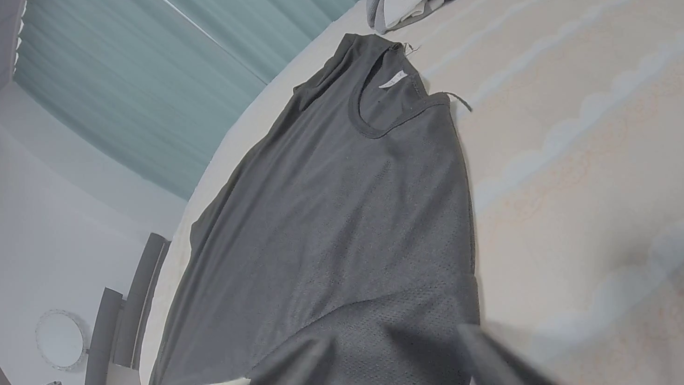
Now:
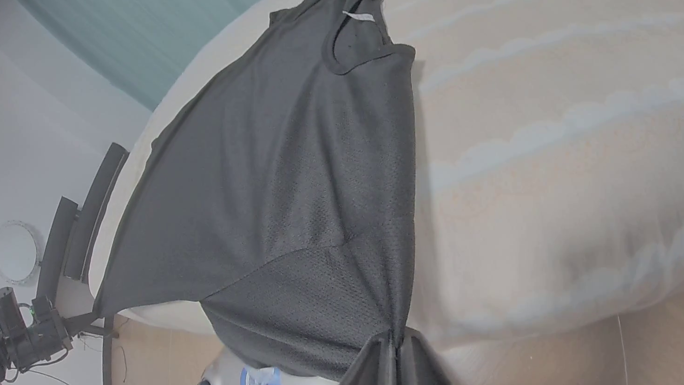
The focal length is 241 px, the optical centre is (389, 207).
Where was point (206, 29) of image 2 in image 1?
[226, 117]
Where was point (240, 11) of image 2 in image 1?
[254, 95]
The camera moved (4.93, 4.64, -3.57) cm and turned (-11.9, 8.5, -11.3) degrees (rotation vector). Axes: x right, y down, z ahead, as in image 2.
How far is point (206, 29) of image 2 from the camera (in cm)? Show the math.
In image 1: (226, 117)
Lens distortion: too large to triangulate
Depth by eye ≈ 119.9 cm
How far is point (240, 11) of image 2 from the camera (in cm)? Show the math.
In image 1: (254, 95)
Lens distortion: too large to triangulate
Depth by eye ≈ 115.6 cm
